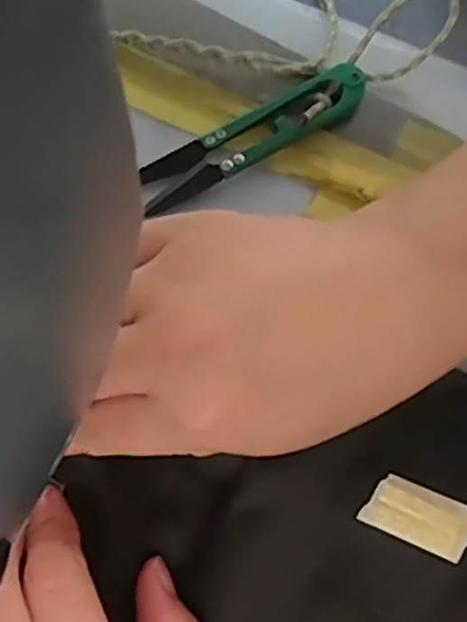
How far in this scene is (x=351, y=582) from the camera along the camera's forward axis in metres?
0.23

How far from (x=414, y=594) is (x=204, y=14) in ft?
0.79

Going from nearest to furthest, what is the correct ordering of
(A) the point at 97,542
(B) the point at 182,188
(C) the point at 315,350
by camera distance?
(C) the point at 315,350, (A) the point at 97,542, (B) the point at 182,188

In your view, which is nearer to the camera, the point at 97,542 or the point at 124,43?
the point at 97,542

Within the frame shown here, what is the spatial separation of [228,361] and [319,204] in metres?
0.11

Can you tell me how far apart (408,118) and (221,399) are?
0.527 ft

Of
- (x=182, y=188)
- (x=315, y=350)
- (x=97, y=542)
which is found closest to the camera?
(x=315, y=350)

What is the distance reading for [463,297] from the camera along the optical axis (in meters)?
0.21

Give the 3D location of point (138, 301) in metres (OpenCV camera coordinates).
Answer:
(-0.026, -0.003, 0.190)

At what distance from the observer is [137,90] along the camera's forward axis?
27.9cm

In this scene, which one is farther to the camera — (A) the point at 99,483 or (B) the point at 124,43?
(B) the point at 124,43

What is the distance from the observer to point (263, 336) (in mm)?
188

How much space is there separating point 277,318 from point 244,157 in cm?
9.8

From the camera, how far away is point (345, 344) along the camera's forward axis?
0.20 m

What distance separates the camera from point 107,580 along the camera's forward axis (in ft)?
0.72

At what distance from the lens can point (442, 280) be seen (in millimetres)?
207

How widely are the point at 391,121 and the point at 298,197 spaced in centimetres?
5.2

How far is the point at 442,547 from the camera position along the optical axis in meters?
0.23

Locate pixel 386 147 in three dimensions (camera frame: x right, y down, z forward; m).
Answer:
(0.062, -0.066, 0.281)

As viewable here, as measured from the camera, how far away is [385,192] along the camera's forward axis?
271mm

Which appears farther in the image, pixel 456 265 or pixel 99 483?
pixel 99 483

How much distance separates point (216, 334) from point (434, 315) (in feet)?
0.22

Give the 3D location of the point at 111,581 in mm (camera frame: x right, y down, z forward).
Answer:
(-39, 85, 219)
